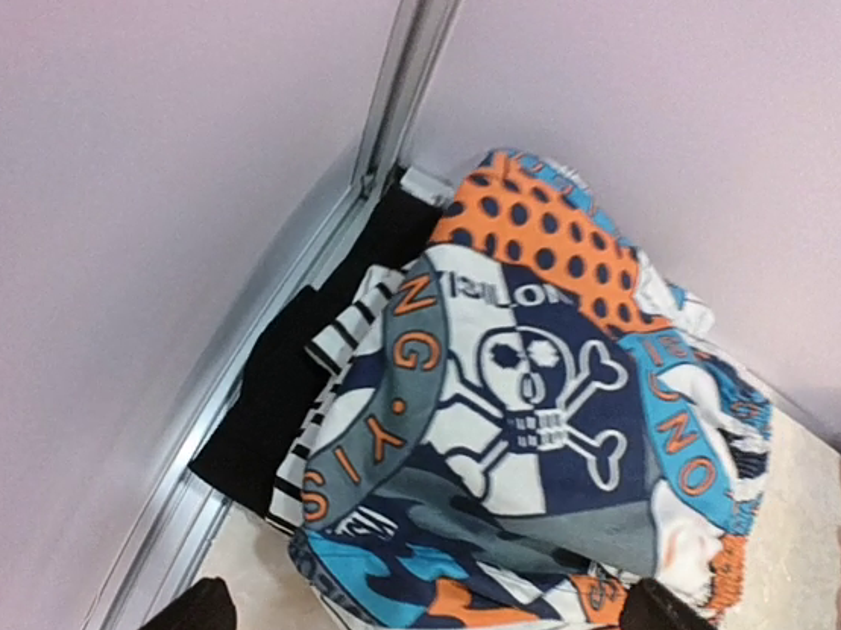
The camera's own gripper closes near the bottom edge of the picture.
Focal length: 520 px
How far forward is the graphic print garment at (x=536, y=442), measured from the fingertips along where the gripper points? (in m) No need to be exact. Digits only. 0.12
Is the black garment at (x=283, y=381) left or right of the gripper, and by how much? (in m) No need to be exact. Digits only. Use signs: + is left. 0.08
How far is the graphic print garment at (x=536, y=442) laterally from where the fingertips are? (in m) No need to be exact. Digits only. Count left as positive. -0.05
how far ahead of the gripper tips is the black garment at (x=283, y=381) along its axis
(in m) No need to be exact. Digits only. 0.18
